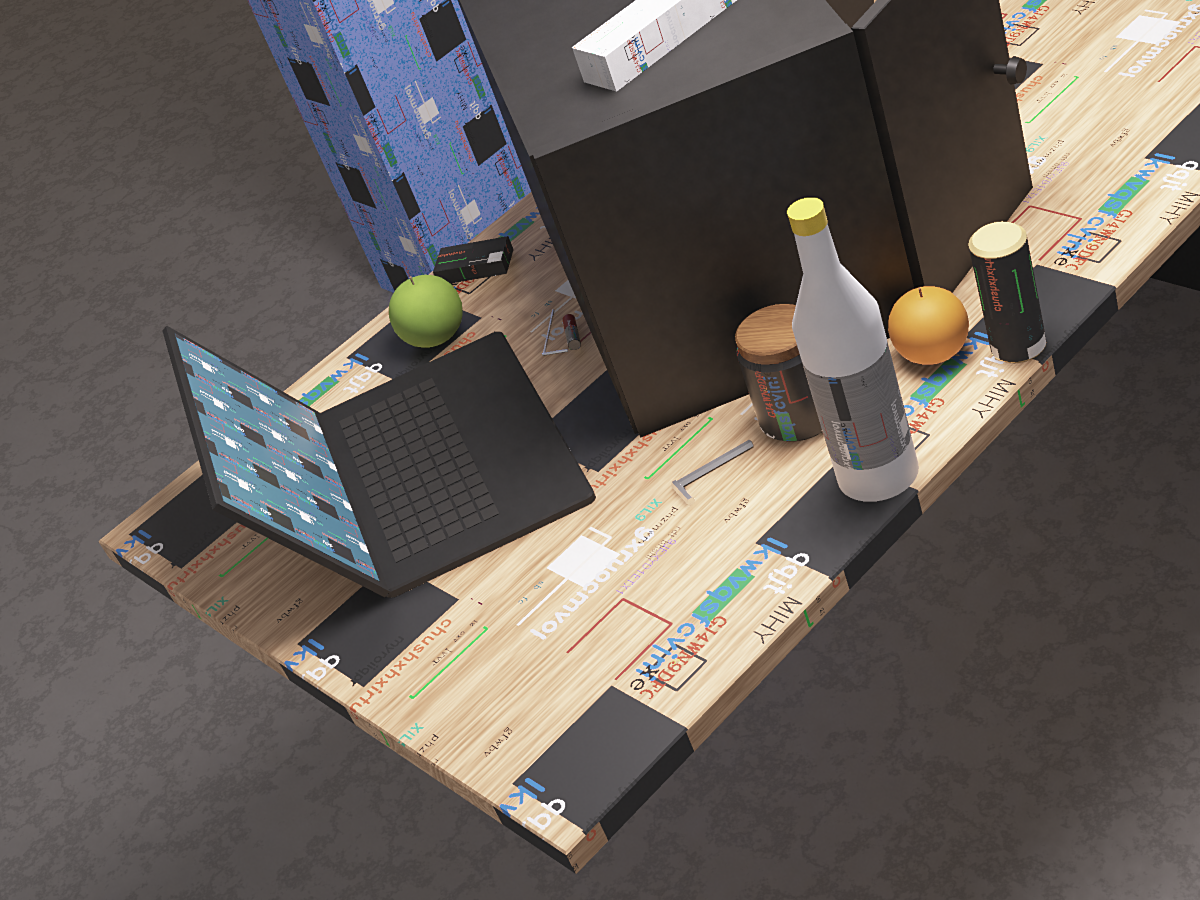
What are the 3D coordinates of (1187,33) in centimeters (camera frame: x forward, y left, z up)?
(210.1, -66.7, 47.3)

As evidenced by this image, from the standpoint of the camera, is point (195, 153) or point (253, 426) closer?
point (253, 426)

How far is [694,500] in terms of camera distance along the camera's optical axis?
5.753 ft

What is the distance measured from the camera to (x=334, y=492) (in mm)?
1875

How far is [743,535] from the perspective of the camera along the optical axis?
1702 millimetres

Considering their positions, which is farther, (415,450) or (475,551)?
(415,450)

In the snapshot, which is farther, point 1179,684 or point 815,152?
point 1179,684

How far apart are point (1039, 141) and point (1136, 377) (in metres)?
0.745

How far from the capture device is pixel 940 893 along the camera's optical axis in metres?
2.128

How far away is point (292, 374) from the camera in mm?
3338

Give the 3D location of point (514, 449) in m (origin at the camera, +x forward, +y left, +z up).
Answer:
(1.880, 0.087, 0.001)

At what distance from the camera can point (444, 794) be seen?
2470 mm

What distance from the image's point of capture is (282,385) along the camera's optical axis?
3321 millimetres

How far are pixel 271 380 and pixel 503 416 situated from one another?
1.504 meters

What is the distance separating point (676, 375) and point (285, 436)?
0.411 meters

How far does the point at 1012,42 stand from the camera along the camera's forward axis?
2198 millimetres

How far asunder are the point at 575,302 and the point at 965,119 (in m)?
0.485
